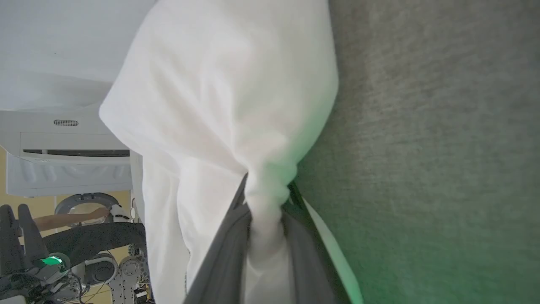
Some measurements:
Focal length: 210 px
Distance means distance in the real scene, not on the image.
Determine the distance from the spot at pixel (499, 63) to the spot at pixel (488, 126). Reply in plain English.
Somewhere around 0.7 in.
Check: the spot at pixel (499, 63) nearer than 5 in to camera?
yes
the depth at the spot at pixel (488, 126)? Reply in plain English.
The camera is 1.9 in from the spot at pixel (488, 126).
